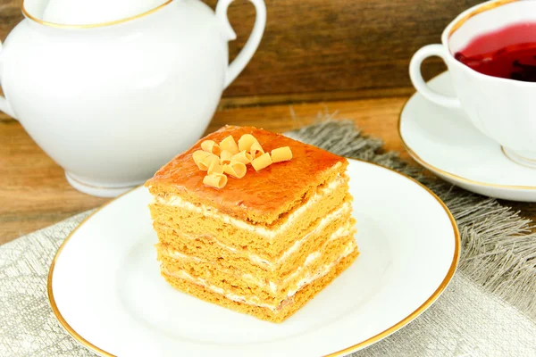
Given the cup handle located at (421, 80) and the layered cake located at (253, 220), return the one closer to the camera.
The layered cake
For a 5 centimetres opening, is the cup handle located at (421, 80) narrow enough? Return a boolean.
True
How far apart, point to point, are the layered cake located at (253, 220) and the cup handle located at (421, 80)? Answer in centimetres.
15.3 centimetres
